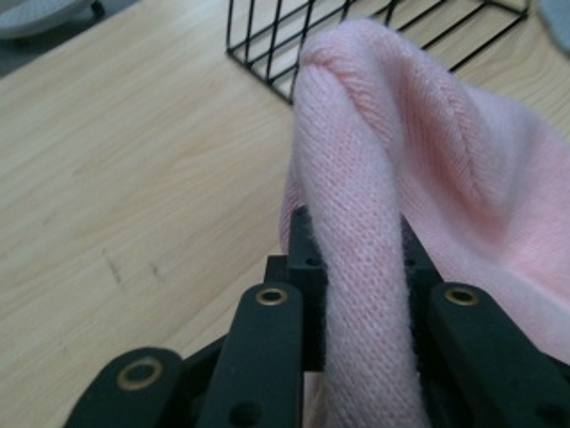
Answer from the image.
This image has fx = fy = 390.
Camera-to-point [173, 337] range? Report lengths in cm. A rough figure will do.

21

Let me know the depth of point [250, 305]. Report lengths in cm. A rough figure will do.

7

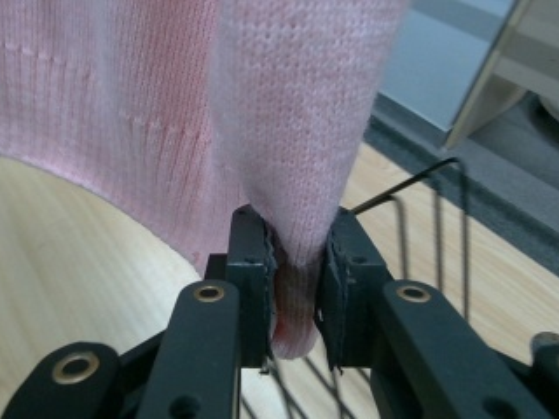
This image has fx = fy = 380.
Camera-to-point [411, 72] range? Report lengths in cm. A rough figure will do.

144

Let me know the depth of point [220, 220]. Report lengths in cm. A rough figure will do.

14

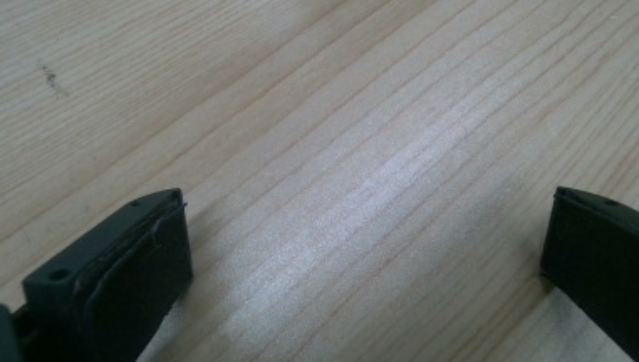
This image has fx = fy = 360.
Camera-to-point [425, 329] range? Report lengths in cm. A rough figure will do.

9

Let me know the depth of point [480, 354]. Report lengths in cm. A rough figure will do.

9

